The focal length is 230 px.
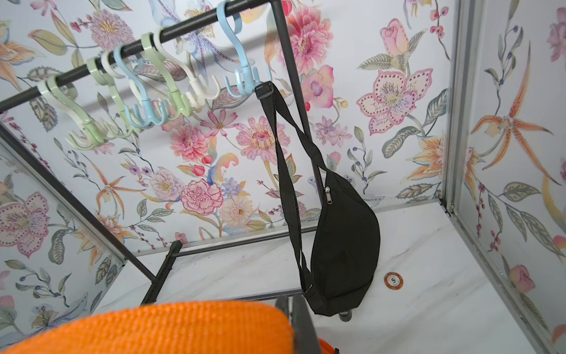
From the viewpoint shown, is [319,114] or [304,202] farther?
[304,202]

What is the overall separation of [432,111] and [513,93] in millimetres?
176

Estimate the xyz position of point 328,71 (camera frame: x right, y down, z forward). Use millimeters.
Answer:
(108, -231, 549)

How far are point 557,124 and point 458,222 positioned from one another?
0.38 meters

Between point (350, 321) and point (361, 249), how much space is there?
14.4 centimetres

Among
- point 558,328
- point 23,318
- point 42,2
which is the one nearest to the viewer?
point 558,328

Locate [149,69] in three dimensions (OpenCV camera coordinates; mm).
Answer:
(-327, -248, 588)

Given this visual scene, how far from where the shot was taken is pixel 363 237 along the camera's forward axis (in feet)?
1.77

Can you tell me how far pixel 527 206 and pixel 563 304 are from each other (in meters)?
0.15

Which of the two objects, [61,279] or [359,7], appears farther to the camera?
[61,279]

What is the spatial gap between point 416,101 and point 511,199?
27.0cm

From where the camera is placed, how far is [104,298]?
31.47 inches

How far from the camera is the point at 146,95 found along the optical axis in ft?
1.37

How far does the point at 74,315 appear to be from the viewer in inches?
31.02

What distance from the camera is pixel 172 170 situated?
742mm

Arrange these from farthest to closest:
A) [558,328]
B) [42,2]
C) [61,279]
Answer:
[61,279]
[42,2]
[558,328]

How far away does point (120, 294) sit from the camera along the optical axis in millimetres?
788

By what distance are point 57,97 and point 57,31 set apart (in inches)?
9.98

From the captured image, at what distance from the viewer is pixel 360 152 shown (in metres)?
0.66

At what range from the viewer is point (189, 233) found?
0.88m

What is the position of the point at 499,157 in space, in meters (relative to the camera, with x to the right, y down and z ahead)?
(0.432, -0.035, 0.453)

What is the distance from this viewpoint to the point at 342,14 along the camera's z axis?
483 mm

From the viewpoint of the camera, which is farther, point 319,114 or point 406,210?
point 406,210
